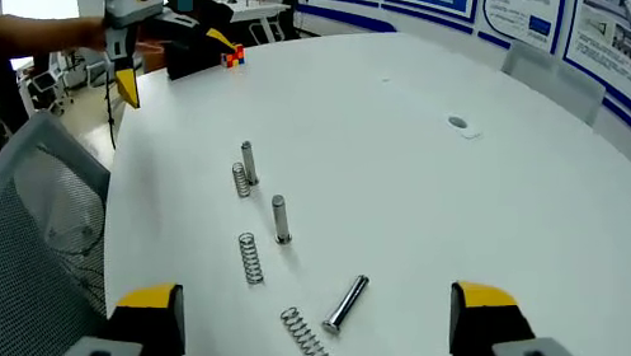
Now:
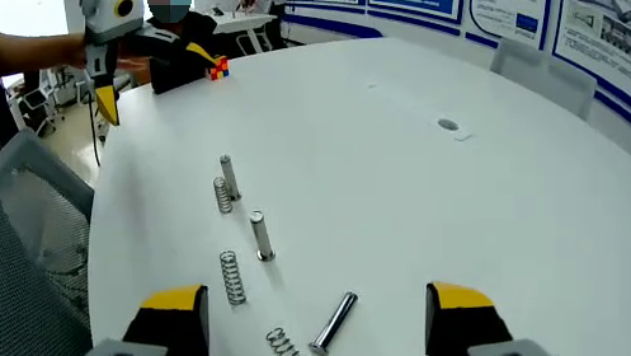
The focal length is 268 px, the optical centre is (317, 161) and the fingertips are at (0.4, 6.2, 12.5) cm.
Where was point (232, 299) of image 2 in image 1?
[250, 278]
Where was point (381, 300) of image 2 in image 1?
[392, 286]
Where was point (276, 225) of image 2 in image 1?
[294, 210]
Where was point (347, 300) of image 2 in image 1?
[359, 283]
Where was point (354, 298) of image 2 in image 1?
[365, 281]
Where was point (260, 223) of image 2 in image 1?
[281, 207]
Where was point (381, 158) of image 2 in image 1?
[394, 151]
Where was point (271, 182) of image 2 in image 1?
[288, 168]
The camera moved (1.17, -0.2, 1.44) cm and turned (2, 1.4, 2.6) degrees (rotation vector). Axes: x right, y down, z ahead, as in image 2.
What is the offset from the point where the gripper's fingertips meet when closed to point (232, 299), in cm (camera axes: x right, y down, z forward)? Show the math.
In image 1: (250, 278)
Lens distortion: too large to triangulate
Estimated depth ≈ 20.1 cm
Right of the camera ≈ -7.3 cm
Down from the camera ≈ 11.8 cm
From the fingertips = (right, down, depth) - fingertips = (-7.3, 11.8, 20.1) - (0.4, 6.2, 12.5) = (-7.7, 5.6, 7.6) cm
Between the fingers? no
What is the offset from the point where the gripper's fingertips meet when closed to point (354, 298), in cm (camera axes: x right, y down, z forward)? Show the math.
In image 1: (365, 281)
Lens distortion: too large to triangulate
Estimated depth ≈ 20.1 cm
Right of the camera ≈ 3.0 cm
Down from the camera ≈ 11.3 cm
From the fingertips = (right, down, depth) - fingertips = (3.0, 11.3, 20.1) - (0.4, 6.2, 12.5) = (2.6, 5.1, 7.6) cm
Between the fingers? no
